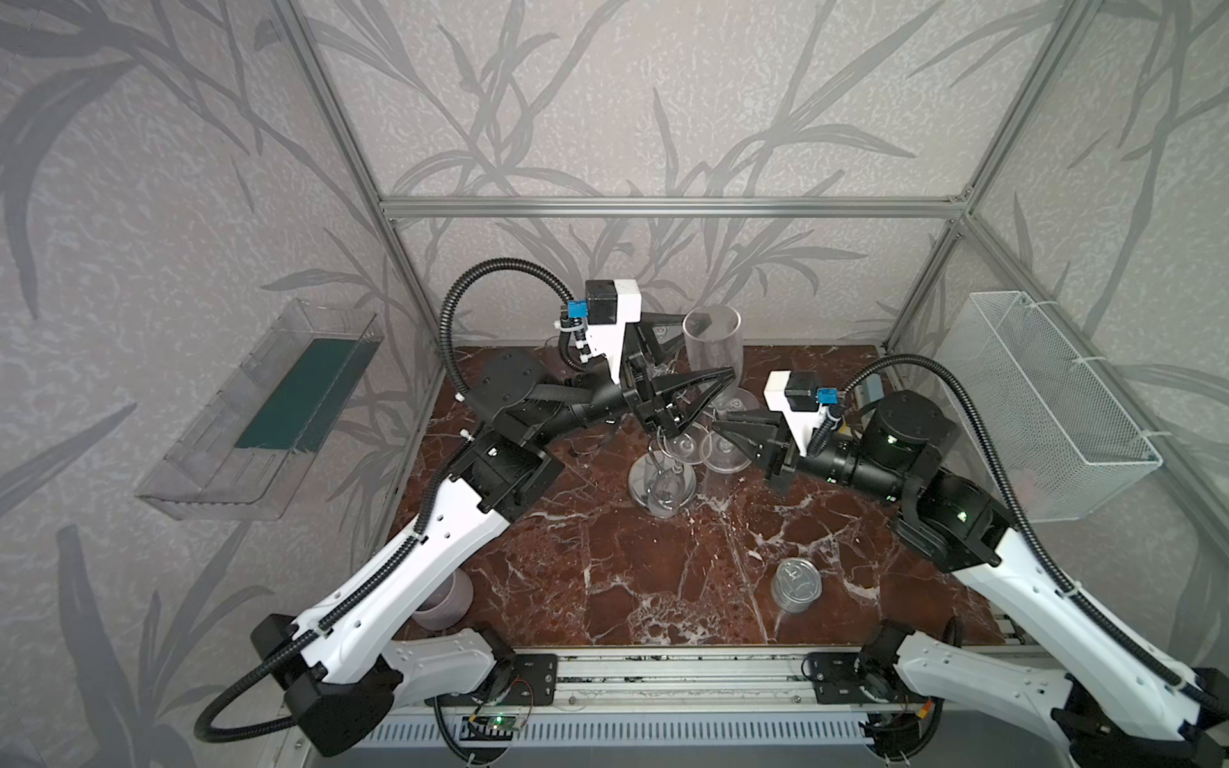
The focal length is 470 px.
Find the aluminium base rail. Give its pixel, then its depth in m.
(665, 700), 0.742 m
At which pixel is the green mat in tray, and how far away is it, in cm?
(312, 393), 65.4 cm
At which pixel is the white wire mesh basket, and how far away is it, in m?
(1069, 444), 0.616 m
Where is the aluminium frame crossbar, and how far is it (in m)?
(390, 207), 0.959 m
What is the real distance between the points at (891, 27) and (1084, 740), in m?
0.96
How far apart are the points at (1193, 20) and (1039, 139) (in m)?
0.23
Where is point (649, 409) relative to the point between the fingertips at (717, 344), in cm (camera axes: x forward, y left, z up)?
-3.5, 6.8, -6.3
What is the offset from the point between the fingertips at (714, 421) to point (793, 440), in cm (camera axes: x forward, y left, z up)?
-7.6, -6.9, -1.4
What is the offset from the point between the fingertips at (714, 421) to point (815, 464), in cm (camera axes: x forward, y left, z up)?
-5.9, -9.8, -4.1
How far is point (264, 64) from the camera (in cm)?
70.2
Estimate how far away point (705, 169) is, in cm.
93.3
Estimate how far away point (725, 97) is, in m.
0.83
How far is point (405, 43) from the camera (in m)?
0.77
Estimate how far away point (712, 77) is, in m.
0.81
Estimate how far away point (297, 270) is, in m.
0.78
